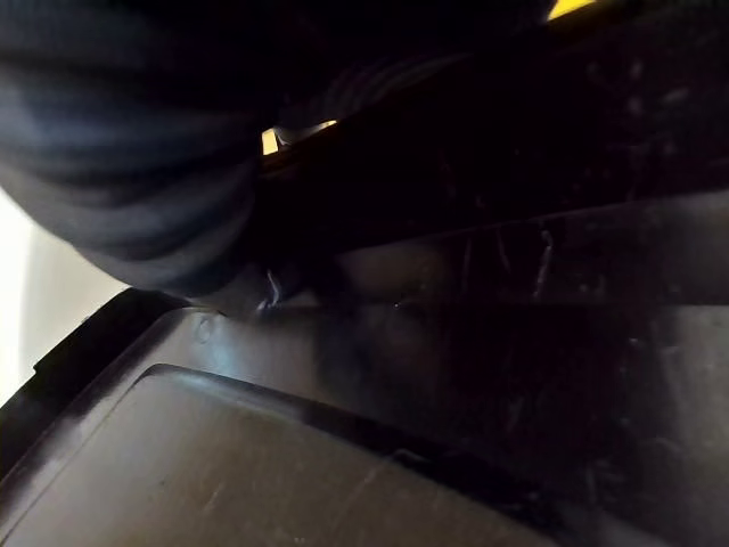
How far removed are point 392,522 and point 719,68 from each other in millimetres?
88

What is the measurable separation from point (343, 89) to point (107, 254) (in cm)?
5.7

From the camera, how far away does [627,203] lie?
0.07 meters

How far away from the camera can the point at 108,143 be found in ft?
0.15

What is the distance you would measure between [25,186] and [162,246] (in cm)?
2.1

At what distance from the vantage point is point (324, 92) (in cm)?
7.5

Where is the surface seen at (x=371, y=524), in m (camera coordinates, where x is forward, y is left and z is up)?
(0.064, -0.004, -0.041)

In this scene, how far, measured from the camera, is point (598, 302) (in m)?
0.07

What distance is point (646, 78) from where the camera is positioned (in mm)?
57

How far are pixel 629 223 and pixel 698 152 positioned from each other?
0.049 ft

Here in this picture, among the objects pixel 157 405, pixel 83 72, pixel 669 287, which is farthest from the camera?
pixel 157 405

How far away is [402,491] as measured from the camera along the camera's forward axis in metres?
0.07

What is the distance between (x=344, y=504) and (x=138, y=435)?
2.99 inches

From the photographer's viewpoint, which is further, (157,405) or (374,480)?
(157,405)

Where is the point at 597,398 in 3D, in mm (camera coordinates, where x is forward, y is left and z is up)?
(63, -44, -19)

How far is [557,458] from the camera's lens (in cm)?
6.2

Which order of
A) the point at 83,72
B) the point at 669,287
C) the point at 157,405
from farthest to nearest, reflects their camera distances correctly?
the point at 157,405 → the point at 669,287 → the point at 83,72

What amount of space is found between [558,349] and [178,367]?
11.0 cm

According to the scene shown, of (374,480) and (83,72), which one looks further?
(374,480)

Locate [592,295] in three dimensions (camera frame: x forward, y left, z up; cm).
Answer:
(6.8, -4.6, -0.1)

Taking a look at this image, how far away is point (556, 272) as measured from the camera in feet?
0.24

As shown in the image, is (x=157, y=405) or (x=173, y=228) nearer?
(x=173, y=228)

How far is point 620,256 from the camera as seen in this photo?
68 mm
